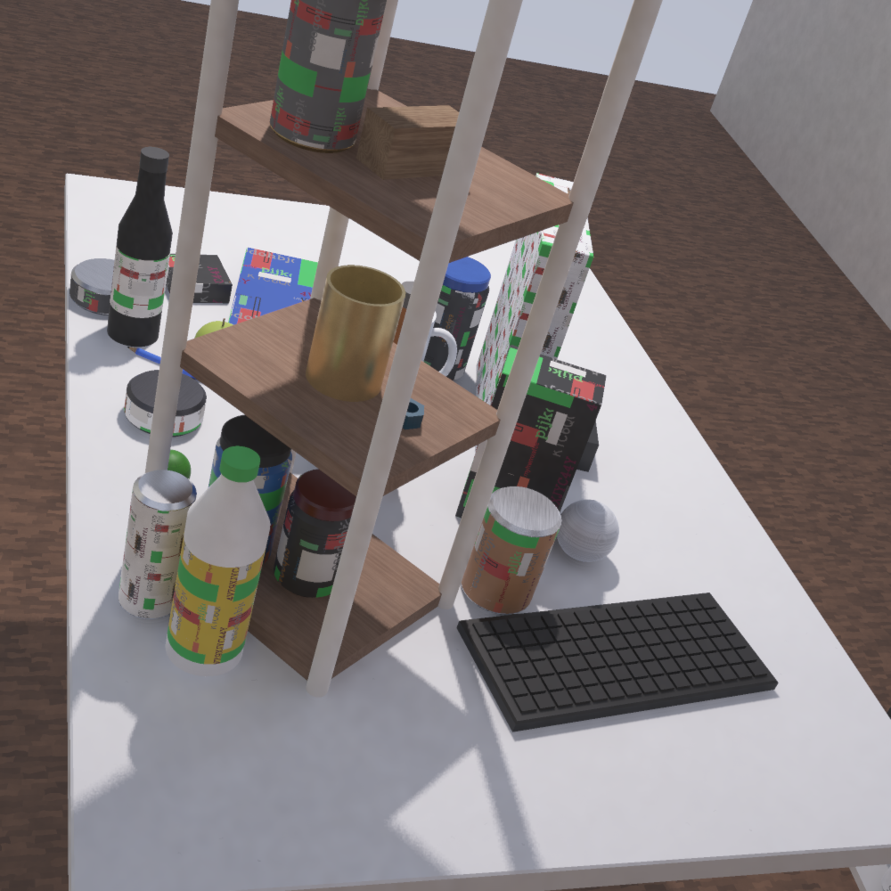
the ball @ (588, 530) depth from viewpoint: 4.2 feet.
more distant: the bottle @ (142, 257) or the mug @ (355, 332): The bottle.
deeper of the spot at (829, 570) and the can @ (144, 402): The spot at (829, 570).
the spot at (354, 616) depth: 3.7 feet.
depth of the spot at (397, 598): 3.8 feet.
